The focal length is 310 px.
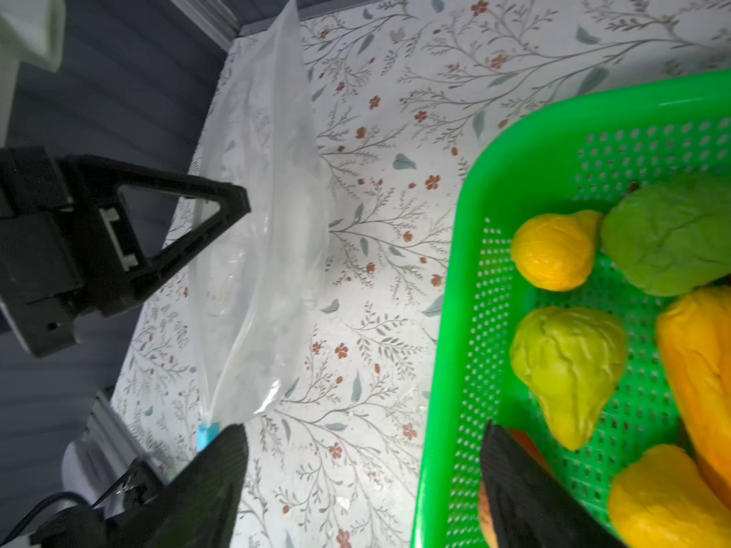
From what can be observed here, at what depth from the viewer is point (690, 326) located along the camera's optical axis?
0.597ft

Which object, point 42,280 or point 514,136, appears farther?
point 514,136

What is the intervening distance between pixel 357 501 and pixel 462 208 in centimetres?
28.0

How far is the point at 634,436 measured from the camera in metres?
0.21

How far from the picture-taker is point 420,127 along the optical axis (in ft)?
1.14

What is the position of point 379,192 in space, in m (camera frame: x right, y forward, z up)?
(0.016, 0.361, 0.090)

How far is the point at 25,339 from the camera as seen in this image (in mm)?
104

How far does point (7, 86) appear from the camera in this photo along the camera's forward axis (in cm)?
13.2

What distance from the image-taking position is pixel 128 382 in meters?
0.56

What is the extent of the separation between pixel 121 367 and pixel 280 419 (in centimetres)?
47.7

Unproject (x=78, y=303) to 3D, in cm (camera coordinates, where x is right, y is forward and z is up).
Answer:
(-12.0, 12.9, -1.1)

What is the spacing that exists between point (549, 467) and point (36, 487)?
0.84m

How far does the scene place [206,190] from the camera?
0.558ft

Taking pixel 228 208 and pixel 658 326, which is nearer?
pixel 228 208

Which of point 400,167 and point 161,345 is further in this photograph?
point 161,345

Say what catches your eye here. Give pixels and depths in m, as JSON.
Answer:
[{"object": "green perforated plastic basket", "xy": [468, 285], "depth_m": 0.202}, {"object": "orange carrot", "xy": [730, 403], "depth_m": 0.168}, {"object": "green pear-like gourd", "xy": [568, 370], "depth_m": 0.186}, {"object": "green lime", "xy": [682, 232], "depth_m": 0.168}, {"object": "yellow lemon", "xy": [554, 251], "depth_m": 0.212}]

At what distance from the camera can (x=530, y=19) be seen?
305 mm

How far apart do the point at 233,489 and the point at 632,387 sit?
262 mm
